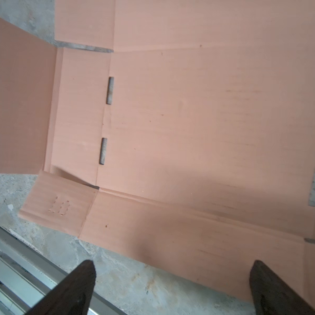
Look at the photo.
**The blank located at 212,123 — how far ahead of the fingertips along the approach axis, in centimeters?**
5.4 centimeters

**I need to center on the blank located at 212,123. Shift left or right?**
right

